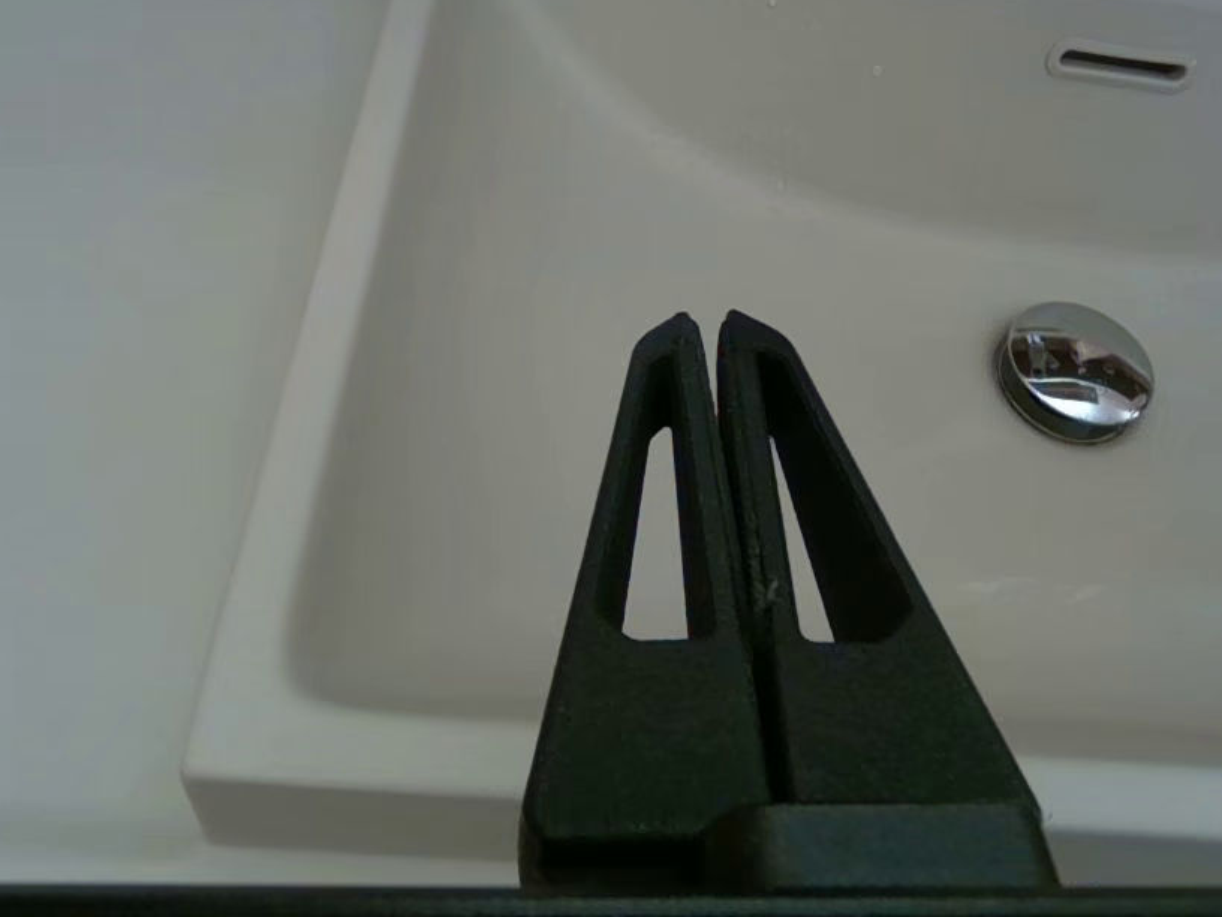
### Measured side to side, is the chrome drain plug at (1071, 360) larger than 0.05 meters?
Yes.

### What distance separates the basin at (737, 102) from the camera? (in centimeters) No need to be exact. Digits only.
45

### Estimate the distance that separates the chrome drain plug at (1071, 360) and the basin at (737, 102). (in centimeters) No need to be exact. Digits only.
19

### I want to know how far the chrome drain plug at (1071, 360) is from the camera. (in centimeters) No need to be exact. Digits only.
44

